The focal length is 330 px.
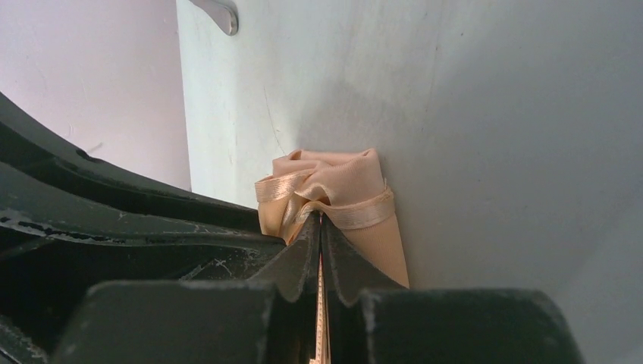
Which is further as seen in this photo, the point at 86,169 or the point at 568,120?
the point at 86,169

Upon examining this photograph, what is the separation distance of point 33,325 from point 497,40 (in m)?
0.139

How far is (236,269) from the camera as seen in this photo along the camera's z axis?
125 millimetres

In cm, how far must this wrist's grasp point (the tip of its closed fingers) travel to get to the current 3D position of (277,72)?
8.4

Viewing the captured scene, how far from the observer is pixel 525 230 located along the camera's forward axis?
0.080 meters

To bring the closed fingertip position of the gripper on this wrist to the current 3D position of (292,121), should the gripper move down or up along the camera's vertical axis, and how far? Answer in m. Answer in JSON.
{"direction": "up", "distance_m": 0.049}

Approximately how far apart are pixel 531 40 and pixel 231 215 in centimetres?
11.8

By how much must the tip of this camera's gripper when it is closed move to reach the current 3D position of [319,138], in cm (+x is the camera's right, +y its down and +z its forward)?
(-0.1, -3.7, 0.3)

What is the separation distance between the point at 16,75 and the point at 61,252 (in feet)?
1.437

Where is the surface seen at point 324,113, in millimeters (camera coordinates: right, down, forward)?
(0, -30, 145)

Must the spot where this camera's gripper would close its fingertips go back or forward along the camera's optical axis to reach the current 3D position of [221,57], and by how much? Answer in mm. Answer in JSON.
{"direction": "forward", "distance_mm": 100}

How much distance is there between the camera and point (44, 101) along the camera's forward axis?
0.406m

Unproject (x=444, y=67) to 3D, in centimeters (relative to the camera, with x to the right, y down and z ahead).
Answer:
(3.3, -3.1, 9.0)

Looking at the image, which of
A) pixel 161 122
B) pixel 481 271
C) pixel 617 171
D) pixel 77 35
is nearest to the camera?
pixel 617 171

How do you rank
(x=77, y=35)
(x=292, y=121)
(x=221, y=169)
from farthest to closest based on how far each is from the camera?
(x=77, y=35) > (x=221, y=169) > (x=292, y=121)

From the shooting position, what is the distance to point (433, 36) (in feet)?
0.297

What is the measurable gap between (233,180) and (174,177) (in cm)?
32.7

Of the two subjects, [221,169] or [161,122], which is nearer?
[221,169]

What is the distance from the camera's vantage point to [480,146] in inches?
3.36

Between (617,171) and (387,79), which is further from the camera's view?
(387,79)

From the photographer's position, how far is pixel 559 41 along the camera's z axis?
6.6cm

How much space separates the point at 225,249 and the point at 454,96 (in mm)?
91

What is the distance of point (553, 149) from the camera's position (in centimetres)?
7.1

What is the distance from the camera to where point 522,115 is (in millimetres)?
75

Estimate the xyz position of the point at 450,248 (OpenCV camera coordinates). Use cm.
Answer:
(3.9, 2.0, 10.1)

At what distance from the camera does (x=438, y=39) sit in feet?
0.293

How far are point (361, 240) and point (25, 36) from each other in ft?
1.514
